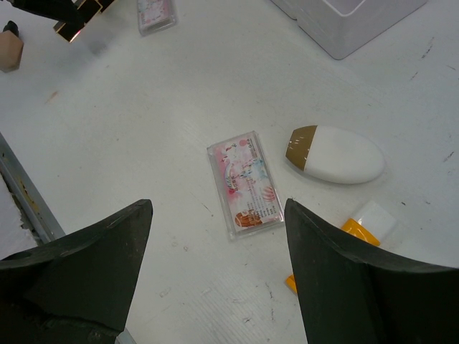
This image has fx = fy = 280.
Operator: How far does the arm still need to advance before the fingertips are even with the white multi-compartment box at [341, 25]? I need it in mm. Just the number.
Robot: 239
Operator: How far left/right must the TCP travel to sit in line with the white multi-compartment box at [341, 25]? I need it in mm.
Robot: 127 right
